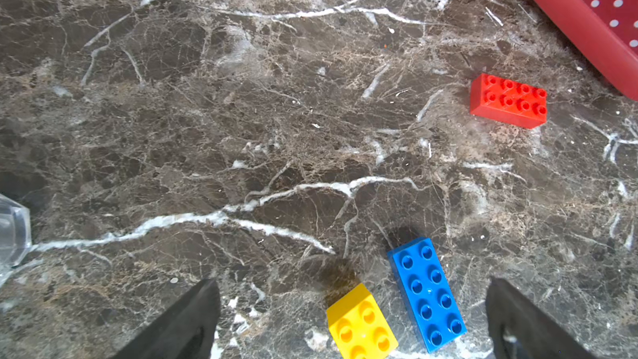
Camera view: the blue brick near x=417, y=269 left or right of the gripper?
right
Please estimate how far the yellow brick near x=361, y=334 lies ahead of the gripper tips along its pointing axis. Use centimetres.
3.3 cm
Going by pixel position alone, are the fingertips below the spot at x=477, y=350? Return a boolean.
false
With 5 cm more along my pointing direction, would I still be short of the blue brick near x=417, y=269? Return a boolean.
true
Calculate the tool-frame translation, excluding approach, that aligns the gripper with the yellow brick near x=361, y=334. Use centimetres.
right 0.6 cm and down 8.1 cm
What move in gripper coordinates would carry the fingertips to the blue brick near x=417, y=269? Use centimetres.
right 4.7 cm, down 7.6 cm and forward 7.2 cm
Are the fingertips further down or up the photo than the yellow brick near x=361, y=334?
up
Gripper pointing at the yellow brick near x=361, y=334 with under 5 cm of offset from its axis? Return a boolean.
false
